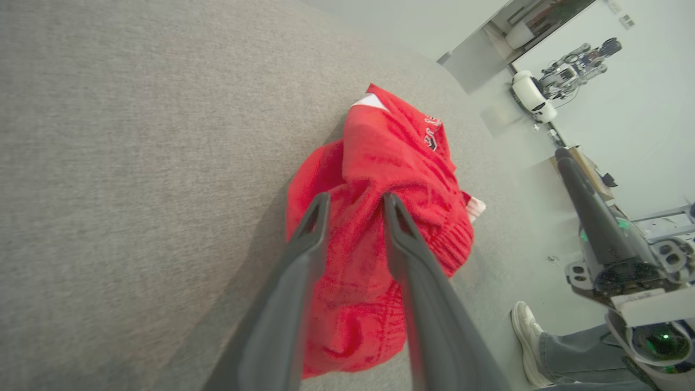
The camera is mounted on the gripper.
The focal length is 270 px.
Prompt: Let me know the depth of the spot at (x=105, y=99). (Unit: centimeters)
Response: 13.5

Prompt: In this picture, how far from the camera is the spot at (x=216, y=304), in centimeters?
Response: 13.1

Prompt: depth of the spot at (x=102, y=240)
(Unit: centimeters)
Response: 11.3

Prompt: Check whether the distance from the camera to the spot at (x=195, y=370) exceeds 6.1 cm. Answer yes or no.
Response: yes

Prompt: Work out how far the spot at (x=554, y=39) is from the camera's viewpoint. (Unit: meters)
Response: 2.877

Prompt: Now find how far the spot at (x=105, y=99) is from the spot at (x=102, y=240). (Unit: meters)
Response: 0.077

